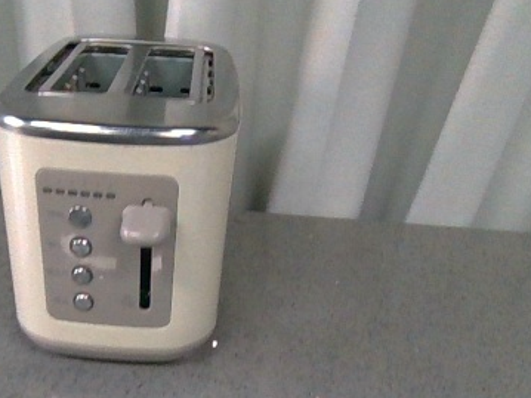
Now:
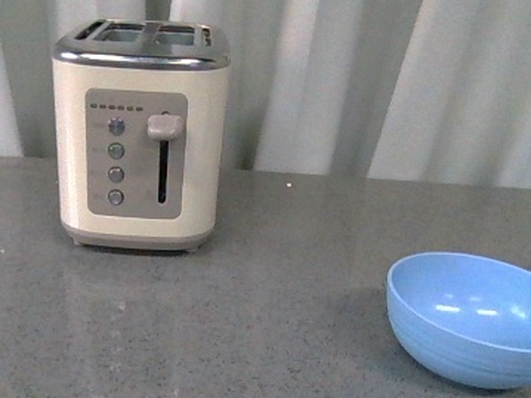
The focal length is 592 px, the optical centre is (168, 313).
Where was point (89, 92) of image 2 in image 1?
[41, 173]
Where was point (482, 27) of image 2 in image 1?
out of view
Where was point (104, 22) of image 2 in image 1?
[77, 45]
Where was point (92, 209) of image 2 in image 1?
[53, 314]
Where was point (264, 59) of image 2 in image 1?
[282, 81]
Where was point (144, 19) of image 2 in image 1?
[131, 35]
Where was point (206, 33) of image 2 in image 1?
[209, 60]
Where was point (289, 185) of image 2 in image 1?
[311, 237]
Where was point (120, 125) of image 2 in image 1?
[85, 215]
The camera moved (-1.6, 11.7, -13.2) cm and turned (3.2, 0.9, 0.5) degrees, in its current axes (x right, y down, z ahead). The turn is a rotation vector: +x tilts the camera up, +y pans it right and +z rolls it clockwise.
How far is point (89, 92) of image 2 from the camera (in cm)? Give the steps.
Match in image 1: (41, 173)
Lens distortion: small
Corrected for the turn = (41, 173) rotated by (-3.2, -0.9, -0.5) degrees = (32, 208)
Disparity in y = 208 − 92 = 116 px
Pixels from centre = 208 − 313 = -105 px
Depth = (focal length × move down − pixels from centre × move ahead) / disparity = (592 × 11.7 − (-105) × (-13.2)) / 116 = (6926.4 − 1386) / 116 = 5540.4 / 116 = 47.8 cm
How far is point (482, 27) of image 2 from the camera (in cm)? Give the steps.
Match in image 1: out of view, so can't triangulate
Depth by eye ≈ 69.8 cm
